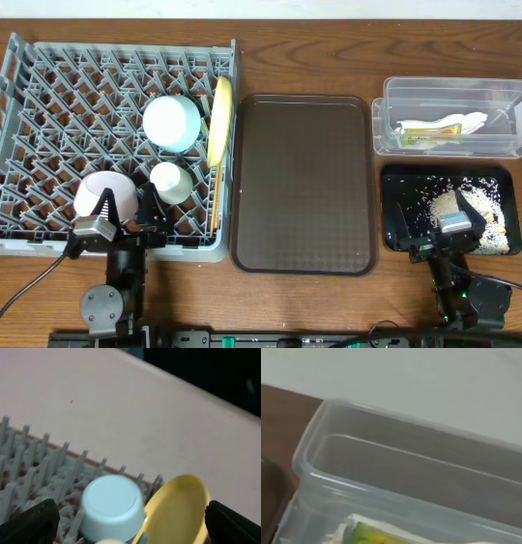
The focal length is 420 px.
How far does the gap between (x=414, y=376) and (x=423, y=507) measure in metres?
0.35

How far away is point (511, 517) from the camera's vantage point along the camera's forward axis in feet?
1.32

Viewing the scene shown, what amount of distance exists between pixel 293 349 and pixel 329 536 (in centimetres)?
36.7

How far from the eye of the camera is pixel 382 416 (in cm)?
36.9

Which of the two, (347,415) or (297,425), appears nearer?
(347,415)

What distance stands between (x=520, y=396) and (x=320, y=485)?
41.2 cm

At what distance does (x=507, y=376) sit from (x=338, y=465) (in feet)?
1.03

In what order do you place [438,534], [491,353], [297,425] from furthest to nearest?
[491,353] → [297,425] → [438,534]

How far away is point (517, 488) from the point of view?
1.283ft

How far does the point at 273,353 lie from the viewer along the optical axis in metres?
0.59

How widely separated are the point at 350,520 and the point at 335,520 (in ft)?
0.03

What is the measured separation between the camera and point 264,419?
20.34 inches

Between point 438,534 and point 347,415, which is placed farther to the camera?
point 347,415

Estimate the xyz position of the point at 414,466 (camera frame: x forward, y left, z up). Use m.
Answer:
(0.385, -0.018, -0.018)

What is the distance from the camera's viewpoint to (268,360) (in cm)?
59.4

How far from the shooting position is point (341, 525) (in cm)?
28.8

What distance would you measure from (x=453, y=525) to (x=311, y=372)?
1.274 feet

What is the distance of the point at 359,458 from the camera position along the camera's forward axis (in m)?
0.38

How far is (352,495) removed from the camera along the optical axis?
0.27m

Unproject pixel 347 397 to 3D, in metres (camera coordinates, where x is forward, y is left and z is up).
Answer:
(0.616, 0.067, 0.072)

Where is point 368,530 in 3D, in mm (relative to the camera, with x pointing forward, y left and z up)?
(319, 18, -64)

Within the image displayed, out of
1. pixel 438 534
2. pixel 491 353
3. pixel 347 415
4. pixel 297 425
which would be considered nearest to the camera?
pixel 438 534
